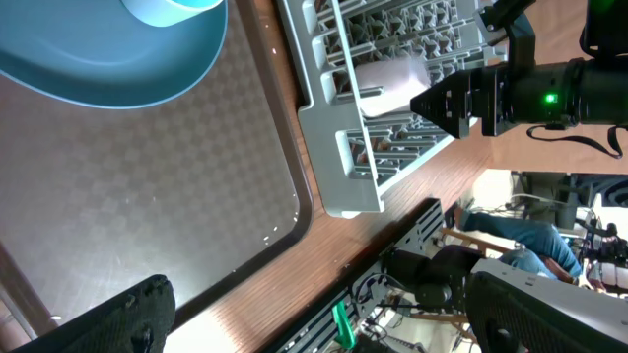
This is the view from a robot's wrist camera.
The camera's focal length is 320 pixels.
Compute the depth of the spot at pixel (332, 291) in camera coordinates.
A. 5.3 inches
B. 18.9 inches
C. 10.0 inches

B

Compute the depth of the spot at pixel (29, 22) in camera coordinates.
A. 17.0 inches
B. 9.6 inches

B

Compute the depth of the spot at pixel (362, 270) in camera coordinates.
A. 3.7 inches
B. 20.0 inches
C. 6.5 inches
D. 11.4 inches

B

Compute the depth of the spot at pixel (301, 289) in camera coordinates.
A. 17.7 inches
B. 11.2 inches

A

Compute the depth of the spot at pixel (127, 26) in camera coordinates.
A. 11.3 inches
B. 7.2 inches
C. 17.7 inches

A

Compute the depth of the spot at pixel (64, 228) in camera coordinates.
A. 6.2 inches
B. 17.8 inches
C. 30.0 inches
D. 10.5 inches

D

